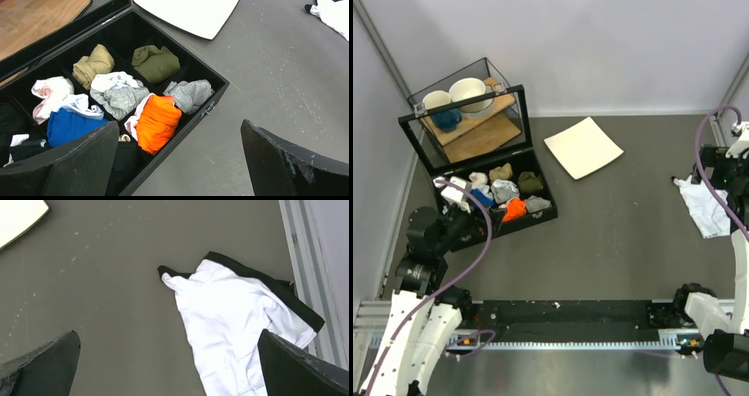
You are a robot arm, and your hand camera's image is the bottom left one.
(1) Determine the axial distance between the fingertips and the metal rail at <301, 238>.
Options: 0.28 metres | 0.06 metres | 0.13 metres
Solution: 0.28 metres
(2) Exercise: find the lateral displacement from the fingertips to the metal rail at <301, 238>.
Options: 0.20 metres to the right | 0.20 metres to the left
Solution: 0.20 metres to the right
